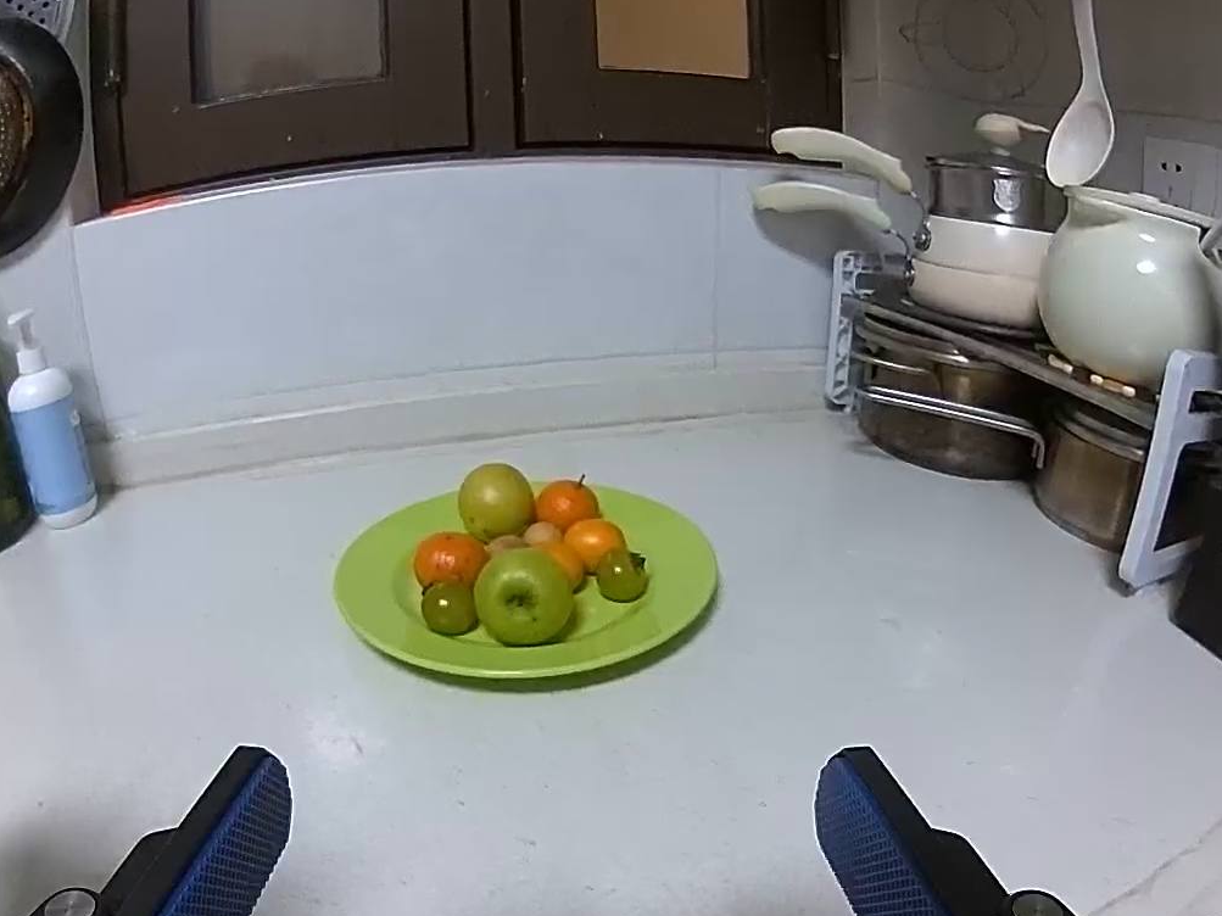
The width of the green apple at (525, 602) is 0.046 m.
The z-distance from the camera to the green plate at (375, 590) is 0.419 m.
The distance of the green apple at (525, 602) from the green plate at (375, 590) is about 0.102 m.
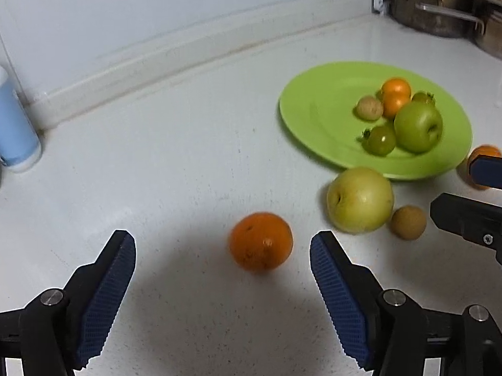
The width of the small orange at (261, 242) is 0.042 m.
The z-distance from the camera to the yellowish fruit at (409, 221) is 0.195 m.
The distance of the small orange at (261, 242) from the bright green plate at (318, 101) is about 0.210 m.
